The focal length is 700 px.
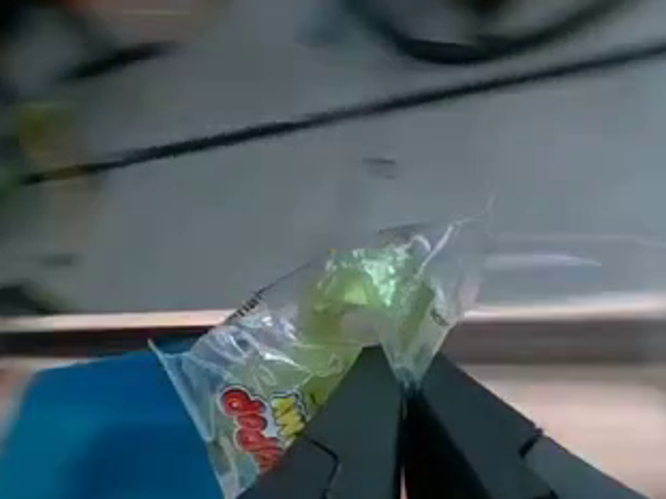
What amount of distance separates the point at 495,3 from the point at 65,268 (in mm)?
1664

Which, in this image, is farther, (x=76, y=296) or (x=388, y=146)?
(x=76, y=296)

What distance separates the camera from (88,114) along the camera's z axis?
3.134m

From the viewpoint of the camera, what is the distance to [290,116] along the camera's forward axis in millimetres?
2326

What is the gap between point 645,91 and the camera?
66.32 inches

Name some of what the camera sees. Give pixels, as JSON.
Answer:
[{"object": "green-yellow candy packet", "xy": [309, 348]}]

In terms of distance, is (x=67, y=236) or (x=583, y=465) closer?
(x=583, y=465)

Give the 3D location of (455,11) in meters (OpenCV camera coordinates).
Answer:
(0.389, -0.753, 2.208)

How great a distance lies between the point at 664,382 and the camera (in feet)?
1.128

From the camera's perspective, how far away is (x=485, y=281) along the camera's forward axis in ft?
5.078

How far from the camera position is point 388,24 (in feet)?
7.116

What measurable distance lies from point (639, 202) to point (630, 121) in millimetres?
260

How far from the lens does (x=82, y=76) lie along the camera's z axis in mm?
3474

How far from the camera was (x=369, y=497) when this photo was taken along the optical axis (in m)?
0.061

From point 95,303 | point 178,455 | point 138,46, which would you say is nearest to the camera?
point 178,455

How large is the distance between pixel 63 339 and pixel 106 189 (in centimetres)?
213.7

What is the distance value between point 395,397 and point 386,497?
0.92 inches

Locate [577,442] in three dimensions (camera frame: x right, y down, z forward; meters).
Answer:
(0.123, 0.097, 0.347)
